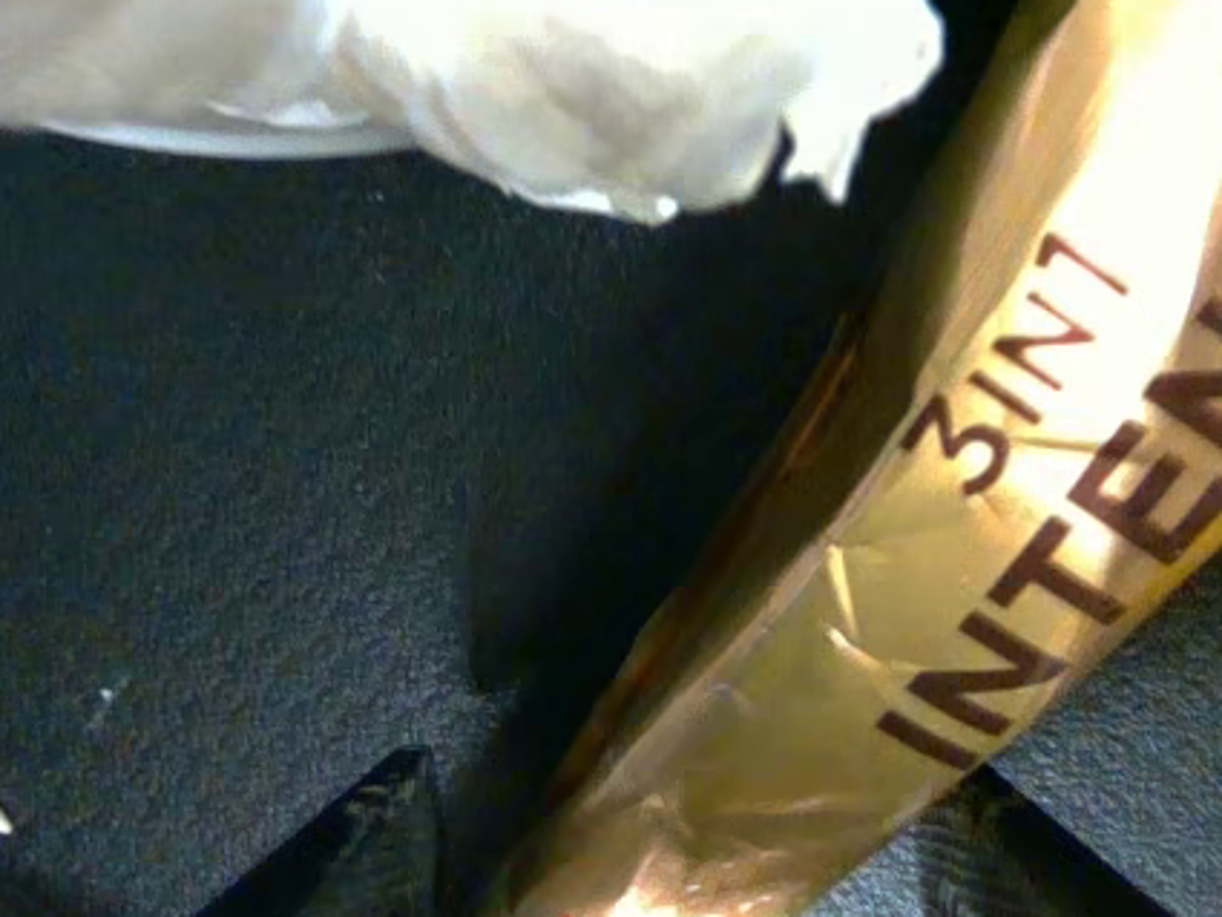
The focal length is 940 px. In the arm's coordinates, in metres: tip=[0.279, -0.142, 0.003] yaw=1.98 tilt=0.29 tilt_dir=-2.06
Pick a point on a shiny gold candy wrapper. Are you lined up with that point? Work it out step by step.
Shiny gold candy wrapper: pixel (1096, 245)
Spot straight below the gripper: (677, 793)
Gap right in the image ~ 0.031 m
Gap up in the image ~ 0.055 m
Image right, in the arm's axes = (cos(yaw), sin(yaw)) = (cos(1.98), sin(1.98)) = (-0.398, 0.917)
Image up, in the arm's axes = (-sin(yaw), cos(yaw)) = (-0.917, -0.398)
Move = gap right * image right + gap up * image up = 0.031 * (-0.398, 0.917) + 0.055 * (-0.917, -0.398) = (-0.063, 0.007) m
Target = tip + move = (0.279, -0.142) + (-0.063, 0.007) = (0.216, -0.135) m
Length of the move = sqrt((-0.063)**2 + 0.007**2) = 0.063 m
Lined up (within 0.02 m)? 0.063 >= 0.02, so no
